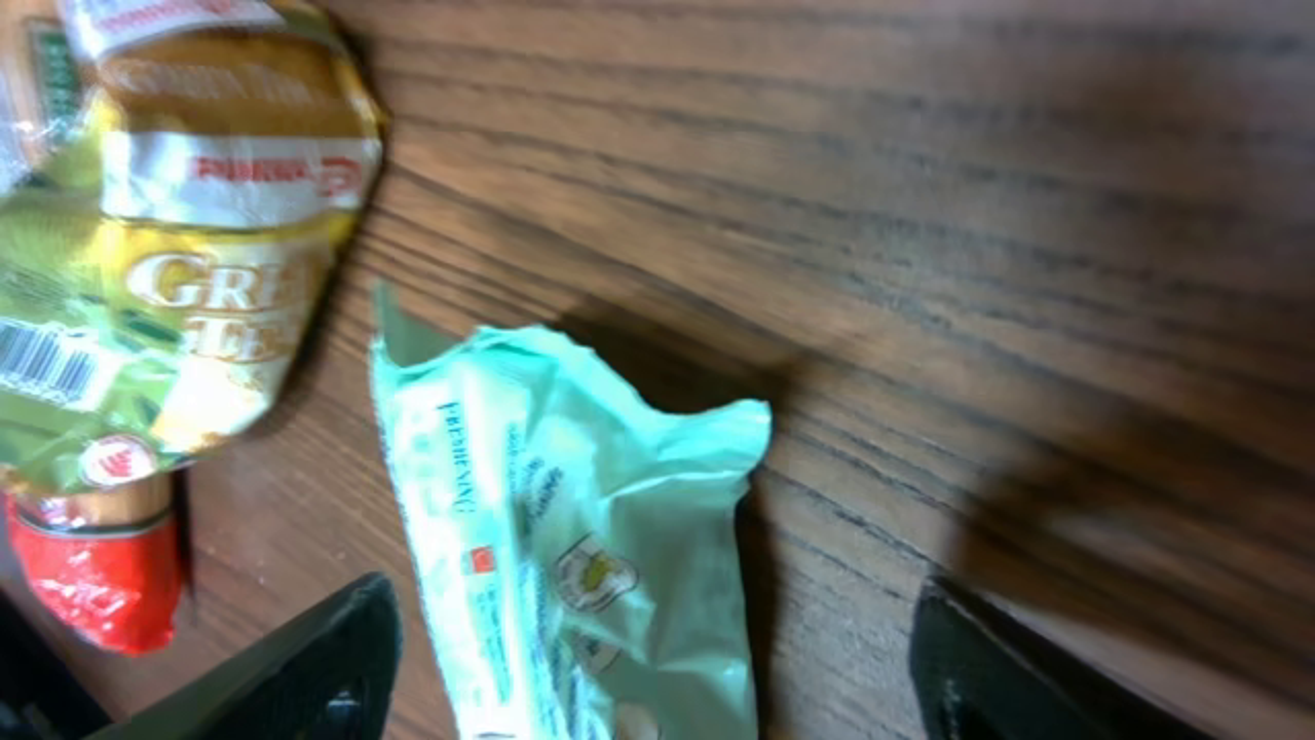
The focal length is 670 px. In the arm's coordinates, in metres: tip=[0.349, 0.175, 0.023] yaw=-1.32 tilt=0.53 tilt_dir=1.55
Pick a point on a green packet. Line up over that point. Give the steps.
Green packet: at (572, 490)
Going straight down, the gripper lands at: (687, 570)
Error right in the picture ~ -0.015 m
Error up in the picture ~ 0.015 m
Picture right, in the arm's axes = (cos(yaw), sin(yaw)) = (cos(-1.32), sin(-1.32)) = (0.248, -0.969)
Picture up, in the arm's axes = (-sin(yaw), cos(yaw)) = (0.969, 0.248)
Move = error right * picture right + error up * picture up = -0.015 * (0.248, -0.969) + 0.015 * (0.969, 0.248) = (0.011, 0.018) m
Target = tip + move = (0.349, 0.175) + (0.011, 0.018) = (0.360, 0.193) m
Length of the move = sqrt(0.011**2 + 0.018**2) = 0.021 m
Already lined up (within 0.02 m)? 0.021 >= 0.02, so no
